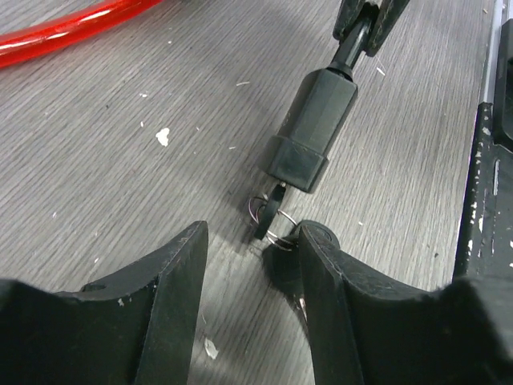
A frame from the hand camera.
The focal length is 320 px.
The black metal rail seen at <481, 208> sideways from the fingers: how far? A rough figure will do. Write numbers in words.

right: seventeen centimetres

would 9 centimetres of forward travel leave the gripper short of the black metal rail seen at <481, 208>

no

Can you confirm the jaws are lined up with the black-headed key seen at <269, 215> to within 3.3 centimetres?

yes

